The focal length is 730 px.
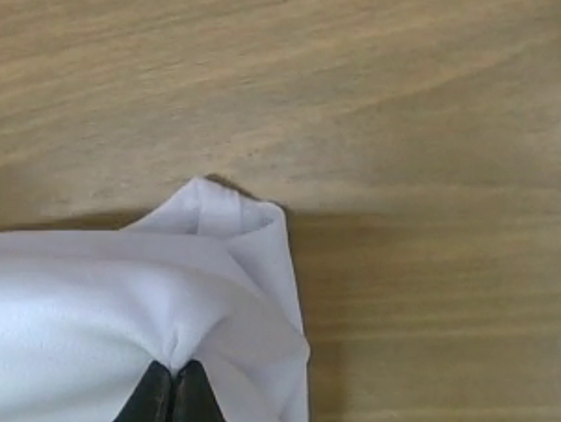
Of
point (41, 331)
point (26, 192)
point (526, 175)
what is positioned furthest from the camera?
point (26, 192)

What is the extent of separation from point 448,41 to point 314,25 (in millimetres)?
40

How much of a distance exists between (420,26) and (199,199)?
8.5cm

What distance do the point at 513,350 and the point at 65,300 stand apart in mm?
139

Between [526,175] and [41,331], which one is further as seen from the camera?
[526,175]

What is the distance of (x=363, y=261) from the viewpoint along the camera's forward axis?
0.766 feet

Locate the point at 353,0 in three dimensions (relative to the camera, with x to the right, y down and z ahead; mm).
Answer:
(21, -62, 227)

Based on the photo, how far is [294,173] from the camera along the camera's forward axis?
0.776 feet

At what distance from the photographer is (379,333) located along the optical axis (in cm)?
23.4

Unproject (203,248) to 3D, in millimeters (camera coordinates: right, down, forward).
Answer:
(-23, 11, 215)

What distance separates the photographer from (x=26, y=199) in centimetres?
26.2

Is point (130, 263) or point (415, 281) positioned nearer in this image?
point (130, 263)

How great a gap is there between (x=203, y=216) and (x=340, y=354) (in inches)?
2.50

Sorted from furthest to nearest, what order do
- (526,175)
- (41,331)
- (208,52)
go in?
(208,52) > (526,175) > (41,331)

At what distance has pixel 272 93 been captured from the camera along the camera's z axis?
0.774ft

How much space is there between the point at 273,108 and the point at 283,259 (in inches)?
1.88

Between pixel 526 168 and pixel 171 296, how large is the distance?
0.119 metres

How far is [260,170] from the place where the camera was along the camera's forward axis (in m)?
0.239

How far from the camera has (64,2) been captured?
251 mm

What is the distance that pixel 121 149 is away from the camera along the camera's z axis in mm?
250

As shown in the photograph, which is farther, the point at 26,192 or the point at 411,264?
the point at 26,192

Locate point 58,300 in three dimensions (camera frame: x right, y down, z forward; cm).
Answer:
(-4.7, 1.9, 15.1)

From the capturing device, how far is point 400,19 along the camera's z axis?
0.737ft
